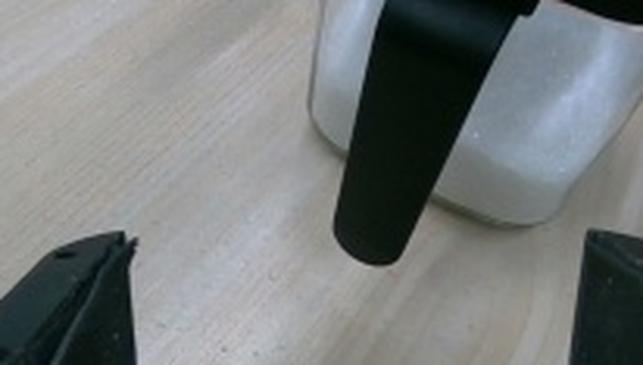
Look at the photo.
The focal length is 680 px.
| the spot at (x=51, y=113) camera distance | 176 millimeters |
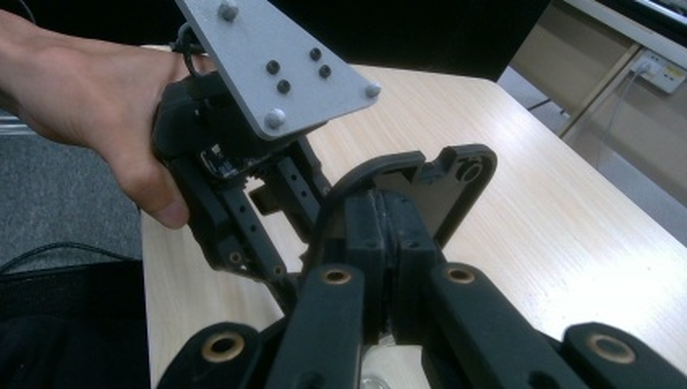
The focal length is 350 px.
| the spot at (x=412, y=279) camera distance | 77 millimeters |
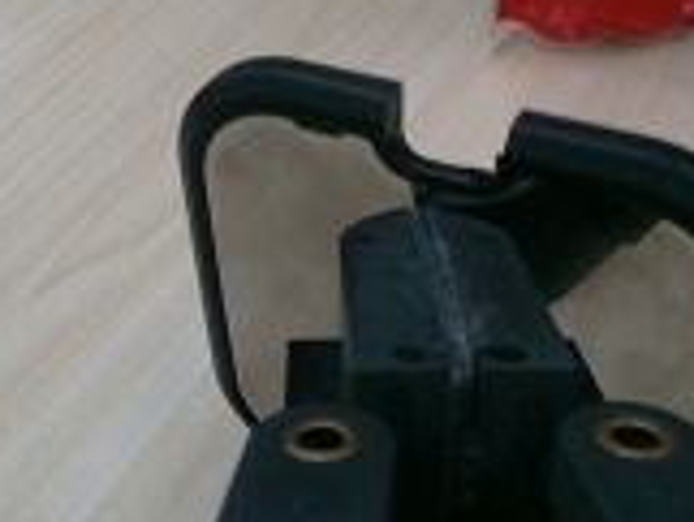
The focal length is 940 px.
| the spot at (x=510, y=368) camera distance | 79 millimeters |
